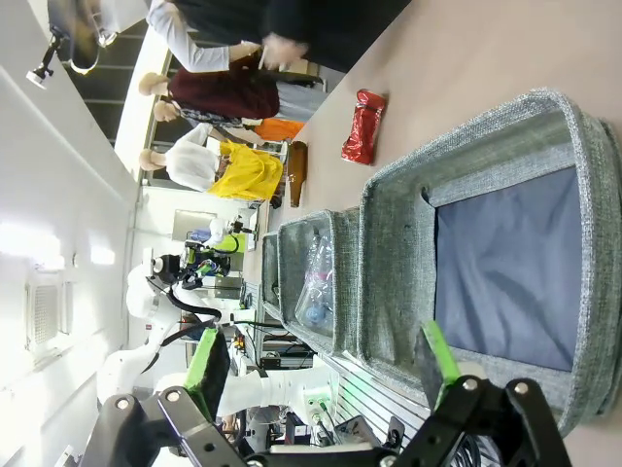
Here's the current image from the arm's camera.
more distant of the point at 140,213 / the point at 602,199	point at 140,213
the point at 270,108 camera distance (centimetres)	233.7
measured depth of the point at 547,166 (centimetres)	24.1
the point at 209,445 depth from viewpoint (centimetres)	7.9
point-to-point distance the point at 209,445–the point at 161,260 (centimetres)	89.8
